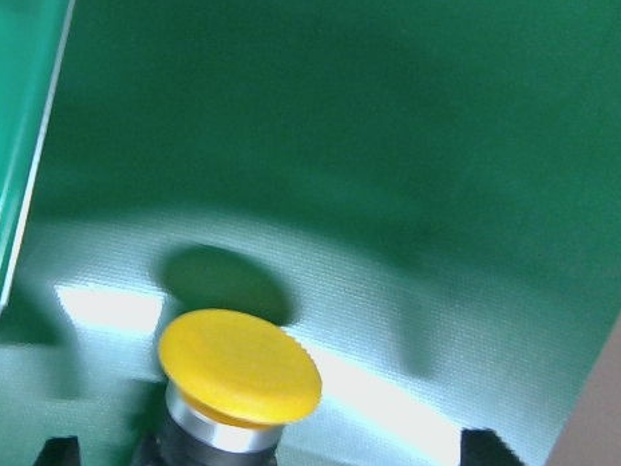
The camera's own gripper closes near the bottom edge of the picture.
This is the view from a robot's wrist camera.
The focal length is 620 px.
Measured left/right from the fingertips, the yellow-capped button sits 0.3 inches left.
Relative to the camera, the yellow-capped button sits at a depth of 5.5 inches.
